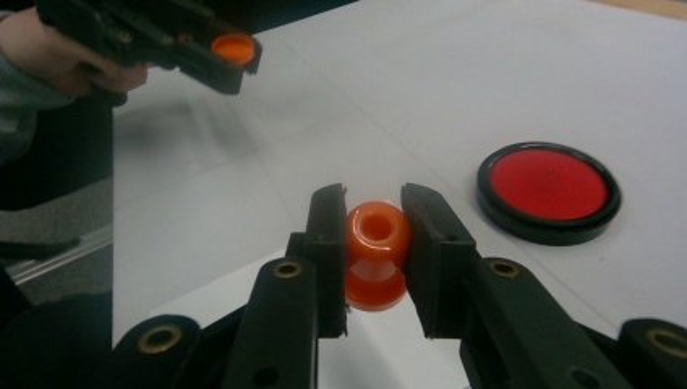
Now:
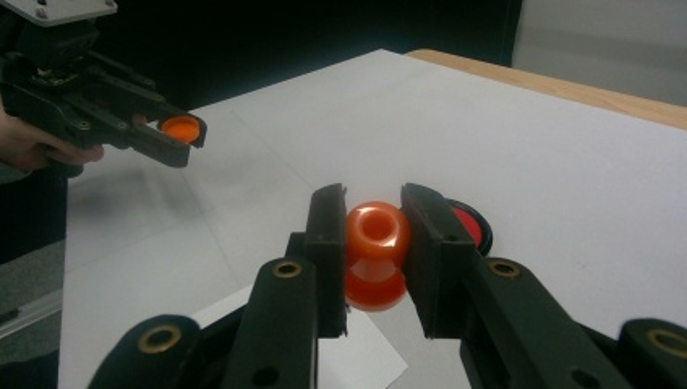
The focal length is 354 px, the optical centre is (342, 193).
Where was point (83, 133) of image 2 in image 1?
[124, 47]
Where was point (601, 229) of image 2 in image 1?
out of view
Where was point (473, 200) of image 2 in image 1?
[585, 147]
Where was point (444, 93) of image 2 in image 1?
[535, 20]
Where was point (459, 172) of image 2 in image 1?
[562, 114]
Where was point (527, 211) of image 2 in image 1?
[661, 164]
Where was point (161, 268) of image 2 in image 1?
[213, 209]
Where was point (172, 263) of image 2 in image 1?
[225, 204]
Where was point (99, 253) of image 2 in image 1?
[148, 189]
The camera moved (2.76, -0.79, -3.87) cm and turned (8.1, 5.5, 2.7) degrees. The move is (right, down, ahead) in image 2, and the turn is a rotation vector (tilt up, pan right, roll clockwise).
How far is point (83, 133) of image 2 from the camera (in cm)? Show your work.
Same point in image 1: (124, 47)
Lens distortion: small
Without the rotation = (124, 47) rotated by (-8.1, -5.5, -2.7) degrees = (80, 106)
Disparity in y = 106 - 133 = -27 px
Pixels from centre = 106 - 193 = -87 px
Depth = (focal length * move down - pixels from centre * move ahead) / disparity = (354 * (-0.79) - (-87) * (-3.87)) / (-27) = (-279.66 - 336.69) / (-27) = -616.35 / (-27) = 22.8 cm
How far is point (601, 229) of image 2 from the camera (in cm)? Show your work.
Same point in image 1: out of view, so can't triangulate
Depth: about 23.6 cm
